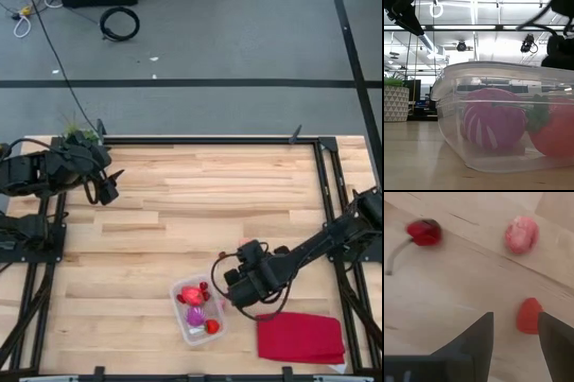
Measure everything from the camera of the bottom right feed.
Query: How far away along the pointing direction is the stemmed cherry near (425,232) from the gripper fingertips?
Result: 36 millimeters along the approach axis.
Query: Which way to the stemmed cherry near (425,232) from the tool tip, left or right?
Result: Left, I think.
